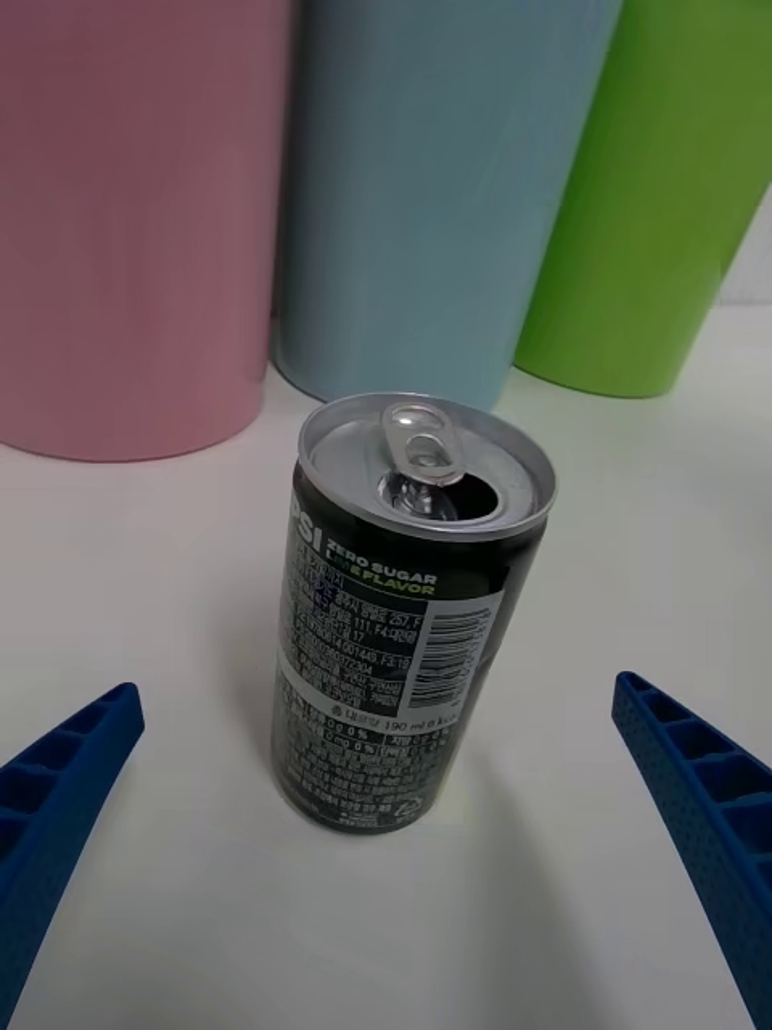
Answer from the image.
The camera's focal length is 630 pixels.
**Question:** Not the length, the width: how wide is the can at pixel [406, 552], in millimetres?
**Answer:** A grasp on the can at pixel [406, 552] requires a jaw opening of about 47 mm.

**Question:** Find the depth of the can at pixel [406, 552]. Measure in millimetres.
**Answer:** The can at pixel [406, 552] sits 109 mm from the camera.

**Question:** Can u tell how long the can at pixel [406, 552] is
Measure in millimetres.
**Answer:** At full length, the can at pixel [406, 552] measures close to 111 mm.

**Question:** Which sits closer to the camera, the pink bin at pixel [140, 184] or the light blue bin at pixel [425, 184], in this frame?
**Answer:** Looking at the pink bin at pixel [140, 184] and the light blue bin at pixel [425, 184], what sits nearer the lens is the pink bin.

